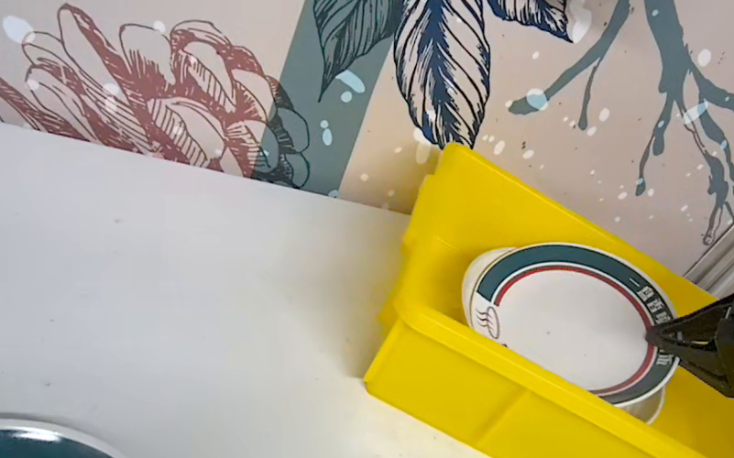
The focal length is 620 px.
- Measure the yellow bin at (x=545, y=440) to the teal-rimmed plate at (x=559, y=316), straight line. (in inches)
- 5.6in
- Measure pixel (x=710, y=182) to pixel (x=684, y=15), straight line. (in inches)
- 9.5in
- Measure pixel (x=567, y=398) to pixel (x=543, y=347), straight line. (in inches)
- 4.9in
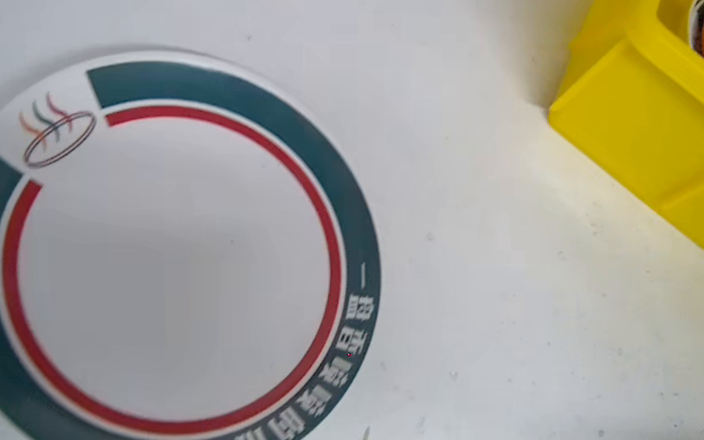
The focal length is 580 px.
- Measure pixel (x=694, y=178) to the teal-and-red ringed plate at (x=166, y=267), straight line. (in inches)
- 12.5in
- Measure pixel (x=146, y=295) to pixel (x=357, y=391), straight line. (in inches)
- 4.0in
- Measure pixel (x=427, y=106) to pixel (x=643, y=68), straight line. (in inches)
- 4.8in
